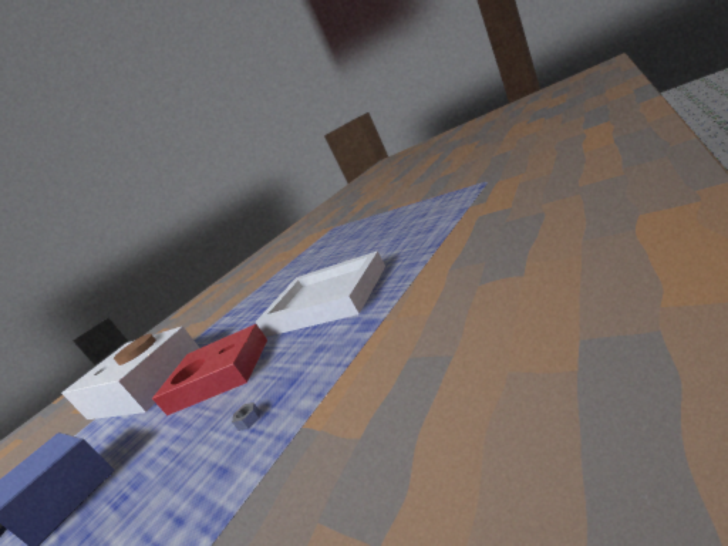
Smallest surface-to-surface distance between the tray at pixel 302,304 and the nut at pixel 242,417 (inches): 3.2
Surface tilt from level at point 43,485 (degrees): 89
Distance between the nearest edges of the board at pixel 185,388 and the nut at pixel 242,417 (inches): 1.5
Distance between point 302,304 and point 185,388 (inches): 3.8
